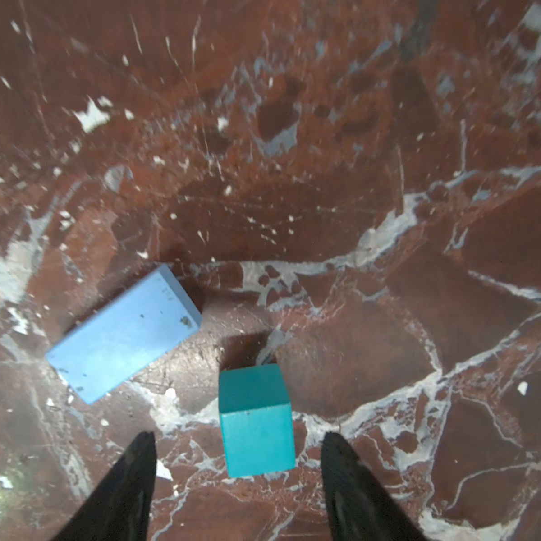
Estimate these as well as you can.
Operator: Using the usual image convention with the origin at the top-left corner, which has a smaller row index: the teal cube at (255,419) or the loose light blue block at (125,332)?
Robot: the loose light blue block
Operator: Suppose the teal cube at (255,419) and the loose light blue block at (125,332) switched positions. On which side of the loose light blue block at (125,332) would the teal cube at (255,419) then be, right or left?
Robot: left
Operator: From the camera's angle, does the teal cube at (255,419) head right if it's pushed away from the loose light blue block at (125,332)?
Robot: yes
